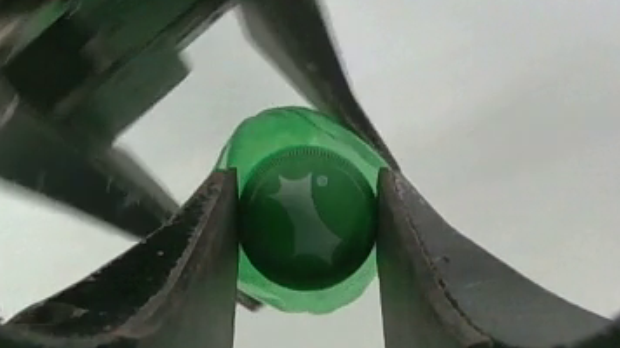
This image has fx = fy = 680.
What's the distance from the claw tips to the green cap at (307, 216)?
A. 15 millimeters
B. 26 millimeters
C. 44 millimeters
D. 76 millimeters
A. 15 millimeters
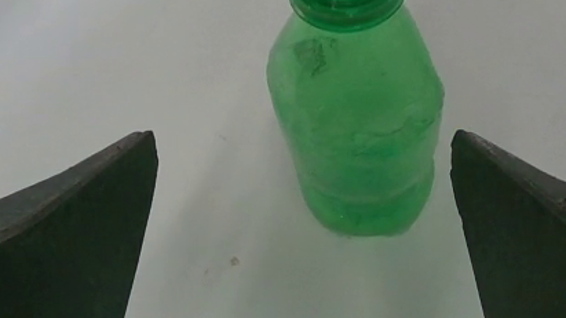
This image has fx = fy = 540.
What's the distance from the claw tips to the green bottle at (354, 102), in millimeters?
24 millimeters
